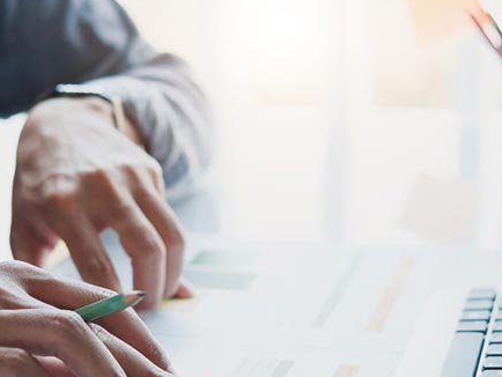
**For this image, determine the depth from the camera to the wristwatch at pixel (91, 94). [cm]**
112.5

